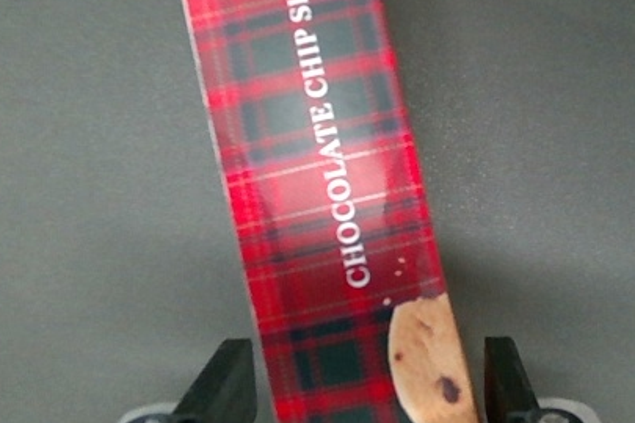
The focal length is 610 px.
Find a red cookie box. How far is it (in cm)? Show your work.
Pixel: (315, 154)
Edge pixels: (226, 192), (415, 149)
Span in the image = sqrt((415 - 226)^2 + (192 - 149)^2) = 194 px
Physical span: about 3.8 cm
Depth = focal length * physical span / span in the image = 610 * 3.8 / 194 = 11.9 cm
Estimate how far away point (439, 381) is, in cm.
11.6
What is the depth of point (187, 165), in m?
0.206
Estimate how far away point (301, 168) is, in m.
0.119
